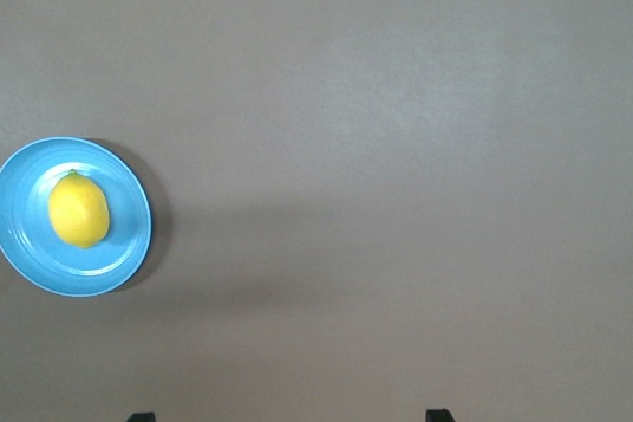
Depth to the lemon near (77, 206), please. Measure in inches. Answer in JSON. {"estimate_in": 20.2}
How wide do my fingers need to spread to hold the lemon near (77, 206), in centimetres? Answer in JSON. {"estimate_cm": 6.7}
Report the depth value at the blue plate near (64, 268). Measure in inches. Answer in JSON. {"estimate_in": 22.8}
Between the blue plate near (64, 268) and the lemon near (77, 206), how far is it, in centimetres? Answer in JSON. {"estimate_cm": 11.0}
